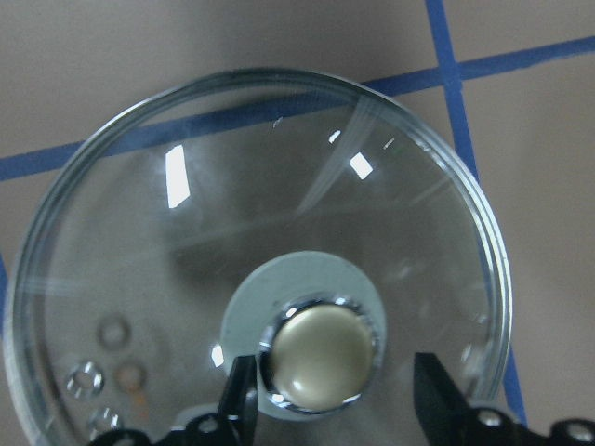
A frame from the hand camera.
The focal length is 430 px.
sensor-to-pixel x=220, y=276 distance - 21 cm
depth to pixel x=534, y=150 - 24 cm
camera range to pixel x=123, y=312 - 20 cm
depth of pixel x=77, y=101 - 20 cm
